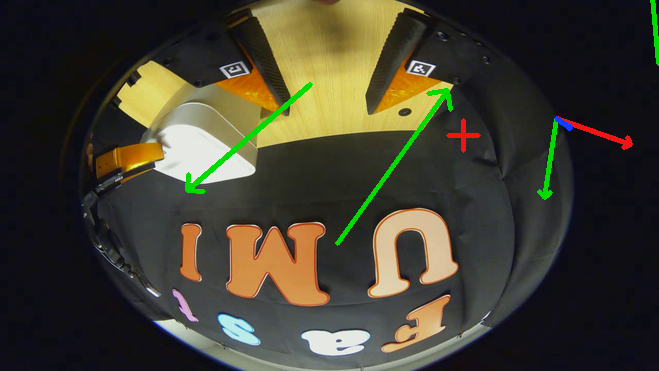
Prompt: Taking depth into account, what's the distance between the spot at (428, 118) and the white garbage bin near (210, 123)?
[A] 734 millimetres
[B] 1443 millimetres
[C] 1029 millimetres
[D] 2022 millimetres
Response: A

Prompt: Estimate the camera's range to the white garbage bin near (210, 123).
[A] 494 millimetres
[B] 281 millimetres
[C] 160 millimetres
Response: C

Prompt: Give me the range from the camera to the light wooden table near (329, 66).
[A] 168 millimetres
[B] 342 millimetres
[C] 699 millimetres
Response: B

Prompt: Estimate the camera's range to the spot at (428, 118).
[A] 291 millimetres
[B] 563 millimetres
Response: B

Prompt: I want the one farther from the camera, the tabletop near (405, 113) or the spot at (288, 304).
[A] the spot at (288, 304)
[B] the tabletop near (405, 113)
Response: B

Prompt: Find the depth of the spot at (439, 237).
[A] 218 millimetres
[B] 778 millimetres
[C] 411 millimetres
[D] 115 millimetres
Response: C

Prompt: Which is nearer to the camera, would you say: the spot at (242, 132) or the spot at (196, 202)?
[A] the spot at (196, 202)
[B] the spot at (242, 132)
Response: B

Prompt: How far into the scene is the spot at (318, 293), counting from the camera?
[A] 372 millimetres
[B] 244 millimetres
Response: A

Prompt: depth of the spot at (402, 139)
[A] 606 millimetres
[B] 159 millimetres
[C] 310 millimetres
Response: A

